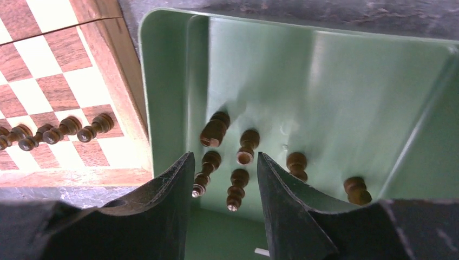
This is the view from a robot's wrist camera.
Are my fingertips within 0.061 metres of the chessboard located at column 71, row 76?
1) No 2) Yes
1
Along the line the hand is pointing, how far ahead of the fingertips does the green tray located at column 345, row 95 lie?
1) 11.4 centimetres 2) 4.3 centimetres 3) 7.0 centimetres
2
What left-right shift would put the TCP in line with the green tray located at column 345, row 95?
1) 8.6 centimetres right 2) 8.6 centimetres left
1
